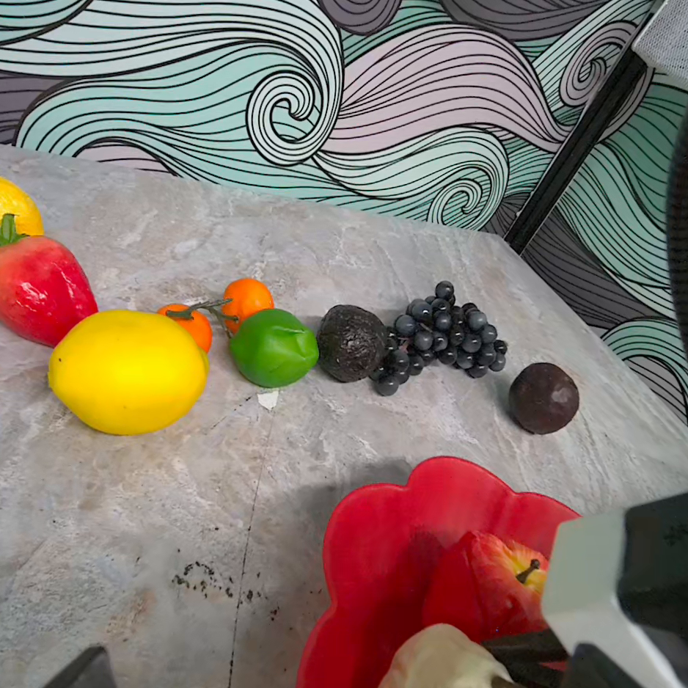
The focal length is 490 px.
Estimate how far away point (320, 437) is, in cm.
36.3
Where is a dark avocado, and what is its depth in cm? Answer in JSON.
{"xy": [351, 340], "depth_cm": 37.6}
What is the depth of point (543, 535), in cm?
33.1
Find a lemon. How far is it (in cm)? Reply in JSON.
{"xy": [126, 374], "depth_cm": 26.7}
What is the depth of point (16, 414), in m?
0.281
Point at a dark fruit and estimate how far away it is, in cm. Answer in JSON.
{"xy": [542, 389], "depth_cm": 44.5}
